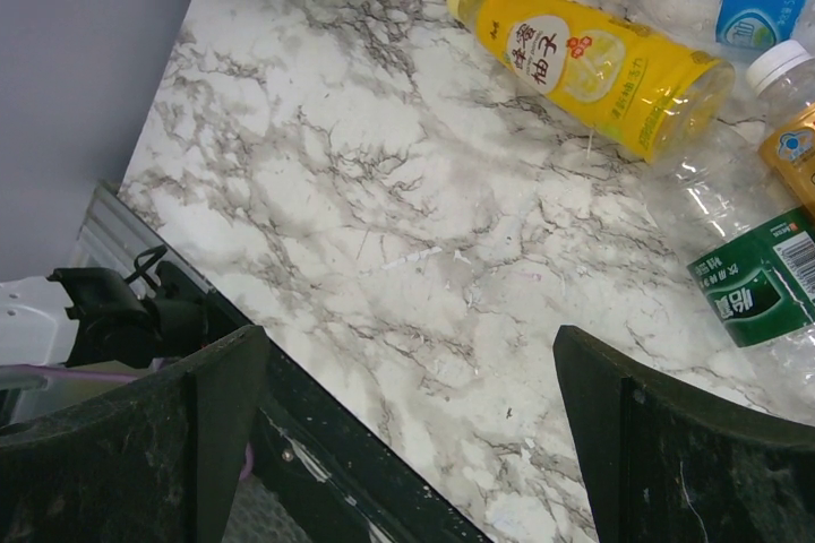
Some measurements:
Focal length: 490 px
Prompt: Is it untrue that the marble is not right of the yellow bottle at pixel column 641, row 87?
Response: no

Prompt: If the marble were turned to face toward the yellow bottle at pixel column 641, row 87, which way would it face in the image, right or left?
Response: right

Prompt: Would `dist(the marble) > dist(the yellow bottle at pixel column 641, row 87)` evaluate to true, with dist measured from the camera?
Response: yes

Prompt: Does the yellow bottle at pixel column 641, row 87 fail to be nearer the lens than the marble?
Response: no

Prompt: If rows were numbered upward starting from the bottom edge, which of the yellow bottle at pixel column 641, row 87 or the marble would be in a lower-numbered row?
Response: the marble

